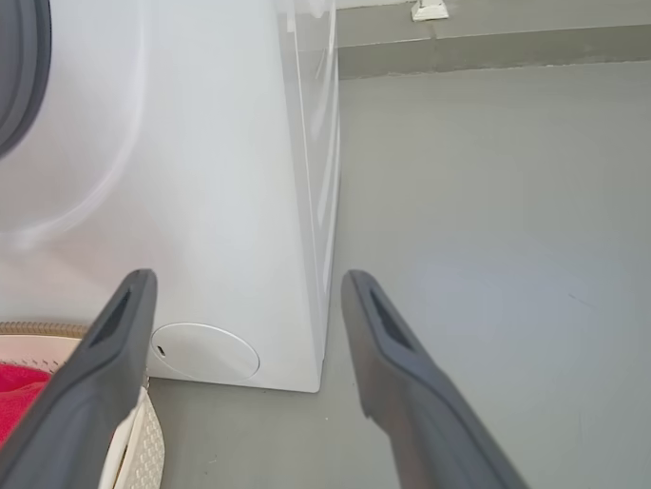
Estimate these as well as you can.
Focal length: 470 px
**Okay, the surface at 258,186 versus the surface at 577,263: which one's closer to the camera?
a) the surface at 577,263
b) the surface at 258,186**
b

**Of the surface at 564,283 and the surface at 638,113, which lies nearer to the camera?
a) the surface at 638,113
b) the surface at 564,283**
b

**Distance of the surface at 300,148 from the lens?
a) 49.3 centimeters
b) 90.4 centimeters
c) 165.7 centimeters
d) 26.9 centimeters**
d

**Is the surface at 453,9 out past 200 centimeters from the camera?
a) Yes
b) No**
b

